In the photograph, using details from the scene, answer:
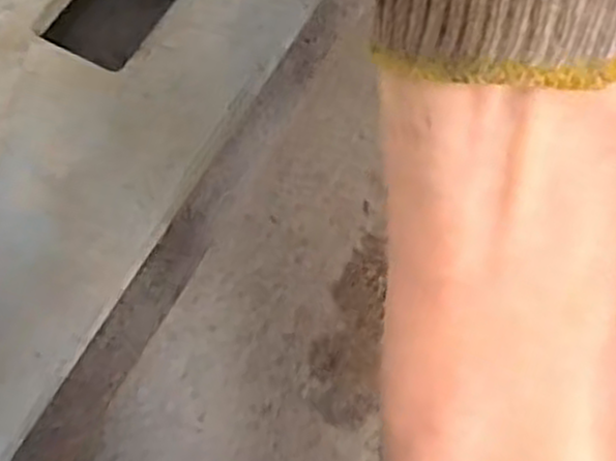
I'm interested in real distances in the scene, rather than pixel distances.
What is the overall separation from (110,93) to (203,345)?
1.270ft

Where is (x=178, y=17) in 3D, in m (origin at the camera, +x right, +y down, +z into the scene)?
(-0.067, -0.110, 0.418)

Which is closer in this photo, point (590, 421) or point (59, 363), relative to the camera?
point (590, 421)

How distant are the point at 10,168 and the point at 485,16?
0.251 metres

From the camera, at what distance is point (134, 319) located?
0.461m

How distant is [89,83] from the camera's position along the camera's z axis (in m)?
0.395

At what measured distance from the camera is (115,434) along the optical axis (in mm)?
711

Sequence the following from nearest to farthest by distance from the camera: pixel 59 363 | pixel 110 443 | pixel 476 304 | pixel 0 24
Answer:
pixel 476 304, pixel 59 363, pixel 0 24, pixel 110 443

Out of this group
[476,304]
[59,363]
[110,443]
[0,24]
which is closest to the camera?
[476,304]

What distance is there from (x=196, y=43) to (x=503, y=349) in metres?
0.235

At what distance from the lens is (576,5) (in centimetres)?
18.8

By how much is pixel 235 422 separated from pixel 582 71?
1.909 ft

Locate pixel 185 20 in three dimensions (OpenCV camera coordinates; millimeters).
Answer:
(-63, -108, 418)

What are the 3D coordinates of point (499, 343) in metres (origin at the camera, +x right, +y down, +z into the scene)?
(0.057, 0.033, 0.254)

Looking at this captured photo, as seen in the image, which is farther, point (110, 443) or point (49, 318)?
point (110, 443)

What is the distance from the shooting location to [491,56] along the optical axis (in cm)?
20.0

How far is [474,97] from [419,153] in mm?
24

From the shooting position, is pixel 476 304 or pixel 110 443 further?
pixel 110 443

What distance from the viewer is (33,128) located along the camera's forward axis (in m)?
0.383

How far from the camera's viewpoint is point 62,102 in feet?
1.279

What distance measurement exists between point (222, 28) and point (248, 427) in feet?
1.355

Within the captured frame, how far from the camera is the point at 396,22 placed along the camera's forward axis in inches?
8.23

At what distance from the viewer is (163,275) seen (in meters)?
0.472
